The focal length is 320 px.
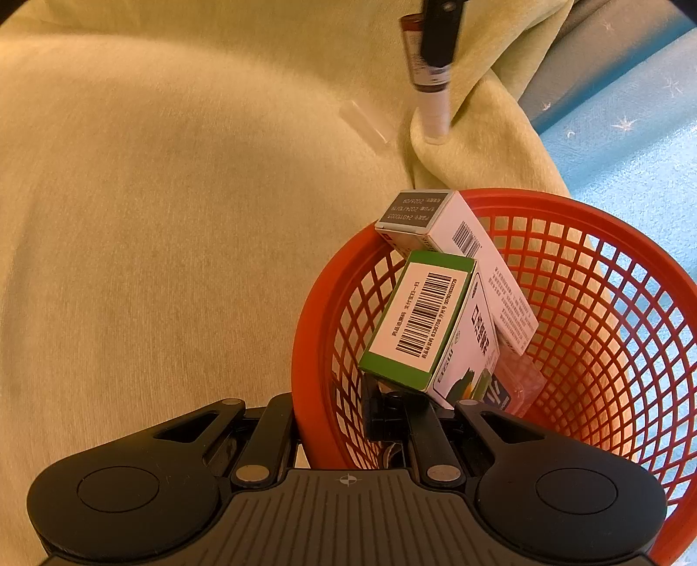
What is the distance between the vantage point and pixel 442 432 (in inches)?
2.84

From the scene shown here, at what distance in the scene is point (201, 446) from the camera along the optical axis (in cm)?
6.4

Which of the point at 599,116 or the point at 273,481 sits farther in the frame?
the point at 599,116

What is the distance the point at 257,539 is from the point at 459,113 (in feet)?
1.964

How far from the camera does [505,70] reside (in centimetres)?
45.7

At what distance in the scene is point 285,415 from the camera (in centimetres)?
8.5

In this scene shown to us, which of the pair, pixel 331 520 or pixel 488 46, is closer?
pixel 331 520

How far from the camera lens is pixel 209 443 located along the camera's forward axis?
6.6cm

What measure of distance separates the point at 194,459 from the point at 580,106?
26.96 inches

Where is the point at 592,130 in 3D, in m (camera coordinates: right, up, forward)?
(0.413, 0.300, 0.385)

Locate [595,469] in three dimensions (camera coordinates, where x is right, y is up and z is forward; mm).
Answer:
(53, -35, 49)

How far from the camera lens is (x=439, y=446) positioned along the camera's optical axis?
0.067 m

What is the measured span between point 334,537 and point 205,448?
3.7 cm

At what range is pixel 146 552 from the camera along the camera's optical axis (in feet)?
0.107

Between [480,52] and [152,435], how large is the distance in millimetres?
638

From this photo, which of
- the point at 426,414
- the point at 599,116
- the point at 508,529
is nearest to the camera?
the point at 508,529

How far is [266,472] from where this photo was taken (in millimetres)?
58
